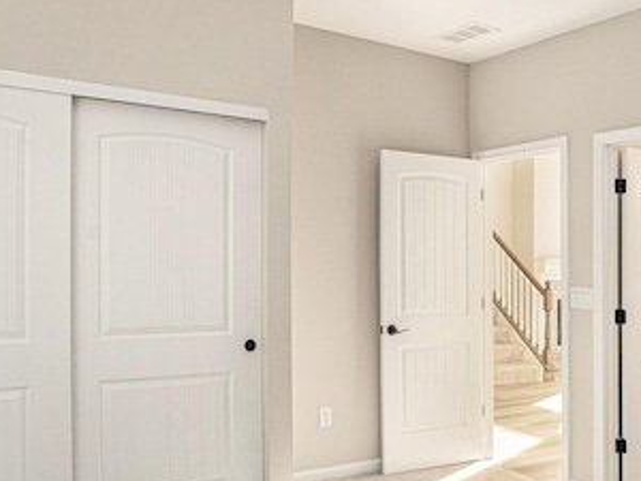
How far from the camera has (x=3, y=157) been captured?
3.38 m

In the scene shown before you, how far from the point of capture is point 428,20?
4416mm

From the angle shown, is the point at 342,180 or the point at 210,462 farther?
the point at 342,180

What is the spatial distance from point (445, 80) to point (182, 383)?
8.98ft

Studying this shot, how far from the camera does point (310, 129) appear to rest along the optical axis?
4.74 m

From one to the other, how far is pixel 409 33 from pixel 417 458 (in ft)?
8.81

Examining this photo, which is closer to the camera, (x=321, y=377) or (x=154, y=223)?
(x=154, y=223)

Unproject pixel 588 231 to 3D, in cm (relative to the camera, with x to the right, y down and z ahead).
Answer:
(155, -5, 425)

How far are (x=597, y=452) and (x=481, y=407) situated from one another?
43.0 inches

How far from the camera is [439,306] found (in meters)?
4.96

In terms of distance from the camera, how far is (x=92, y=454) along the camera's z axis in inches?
140

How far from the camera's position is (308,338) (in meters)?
4.71

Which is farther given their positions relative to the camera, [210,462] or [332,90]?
[332,90]

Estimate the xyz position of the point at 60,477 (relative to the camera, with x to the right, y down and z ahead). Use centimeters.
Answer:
(-107, 100, 344)

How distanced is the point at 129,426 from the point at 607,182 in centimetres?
277

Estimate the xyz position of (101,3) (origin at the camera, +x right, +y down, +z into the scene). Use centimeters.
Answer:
(-92, -102, 356)

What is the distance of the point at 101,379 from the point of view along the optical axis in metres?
3.58

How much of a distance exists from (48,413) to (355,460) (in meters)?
2.06

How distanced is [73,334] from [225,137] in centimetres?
113

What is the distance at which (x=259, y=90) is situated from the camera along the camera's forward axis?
3877 mm

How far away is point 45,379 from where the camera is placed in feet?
11.2
